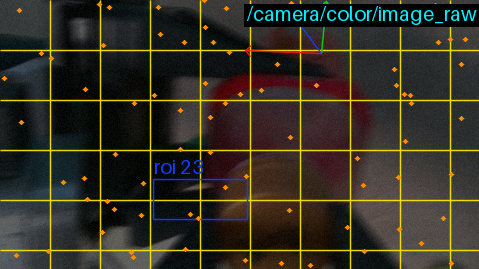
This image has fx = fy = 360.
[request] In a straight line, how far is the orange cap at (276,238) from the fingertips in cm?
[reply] 0.9 centimeters
